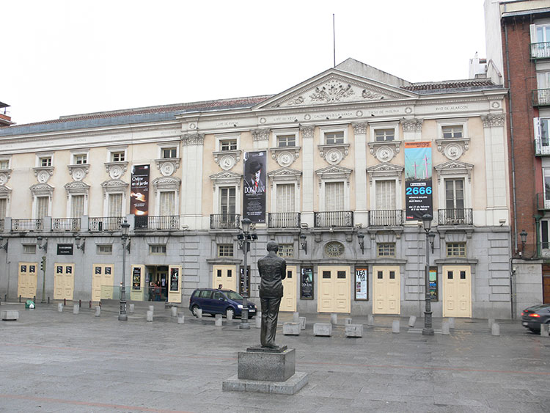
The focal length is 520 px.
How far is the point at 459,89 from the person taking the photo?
102ft

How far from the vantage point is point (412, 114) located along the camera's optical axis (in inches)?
1244

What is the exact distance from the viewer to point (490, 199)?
29.8 meters

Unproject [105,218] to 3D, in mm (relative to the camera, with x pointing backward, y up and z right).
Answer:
(-37406, -901, -12264)

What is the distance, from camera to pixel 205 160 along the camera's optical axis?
35.4 m

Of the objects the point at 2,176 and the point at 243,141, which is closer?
the point at 243,141

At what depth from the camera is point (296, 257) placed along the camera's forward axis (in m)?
32.3

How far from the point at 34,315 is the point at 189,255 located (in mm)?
10192

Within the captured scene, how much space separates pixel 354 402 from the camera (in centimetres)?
1005

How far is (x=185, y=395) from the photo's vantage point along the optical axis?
10539mm

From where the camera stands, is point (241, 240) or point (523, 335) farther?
point (241, 240)

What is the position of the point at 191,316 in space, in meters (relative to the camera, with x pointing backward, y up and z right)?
(-29.44, -6.25, -4.77)

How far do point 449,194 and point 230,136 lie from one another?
14659mm

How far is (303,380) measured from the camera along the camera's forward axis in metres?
11.3

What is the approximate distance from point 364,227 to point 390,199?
2347mm

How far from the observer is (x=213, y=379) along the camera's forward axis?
12.0 m

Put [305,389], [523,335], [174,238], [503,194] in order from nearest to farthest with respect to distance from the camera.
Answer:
1. [305,389]
2. [523,335]
3. [503,194]
4. [174,238]

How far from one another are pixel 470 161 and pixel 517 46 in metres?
7.49

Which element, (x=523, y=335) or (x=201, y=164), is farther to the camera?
(x=201, y=164)

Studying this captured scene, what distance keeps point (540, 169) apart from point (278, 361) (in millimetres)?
24768

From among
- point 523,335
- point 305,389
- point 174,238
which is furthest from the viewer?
point 174,238

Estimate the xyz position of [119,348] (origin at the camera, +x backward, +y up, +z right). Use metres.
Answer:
(-17.27, -4.72, -5.20)

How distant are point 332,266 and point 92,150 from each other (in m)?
20.1
